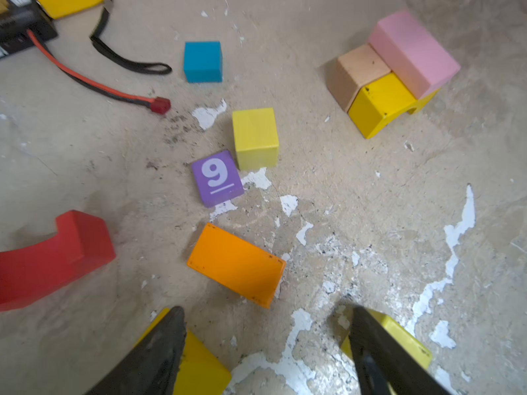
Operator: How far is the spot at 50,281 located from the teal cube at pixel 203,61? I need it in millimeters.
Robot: Approximately 179 mm.
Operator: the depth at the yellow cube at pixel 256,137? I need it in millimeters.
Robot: 148 mm.
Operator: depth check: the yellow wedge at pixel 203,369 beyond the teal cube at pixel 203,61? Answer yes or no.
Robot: no
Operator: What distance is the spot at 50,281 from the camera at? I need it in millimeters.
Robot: Roughly 138 mm.
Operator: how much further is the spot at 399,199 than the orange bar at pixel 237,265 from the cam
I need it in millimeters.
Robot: Roughly 28 mm.
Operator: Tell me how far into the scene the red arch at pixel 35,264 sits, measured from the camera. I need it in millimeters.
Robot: Close to 140 mm.
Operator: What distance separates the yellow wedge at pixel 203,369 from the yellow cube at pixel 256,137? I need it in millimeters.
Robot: My estimate is 130 mm.
